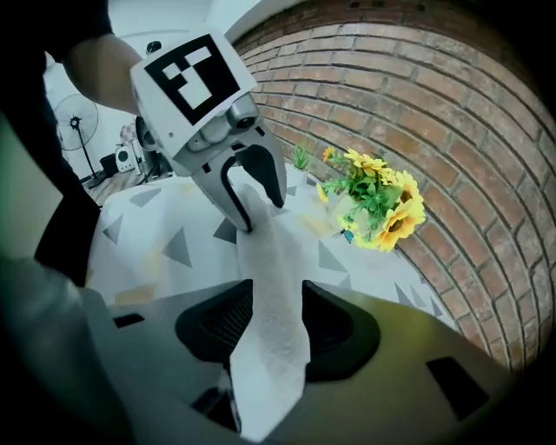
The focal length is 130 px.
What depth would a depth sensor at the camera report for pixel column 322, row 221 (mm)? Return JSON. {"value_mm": 289}
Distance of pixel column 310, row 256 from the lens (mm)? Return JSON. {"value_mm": 215}
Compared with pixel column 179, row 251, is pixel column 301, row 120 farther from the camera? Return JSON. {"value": true}
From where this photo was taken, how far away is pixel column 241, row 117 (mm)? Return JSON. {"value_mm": 88}
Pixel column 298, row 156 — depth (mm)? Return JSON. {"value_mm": 337}
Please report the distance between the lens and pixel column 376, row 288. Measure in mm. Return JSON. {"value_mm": 193}
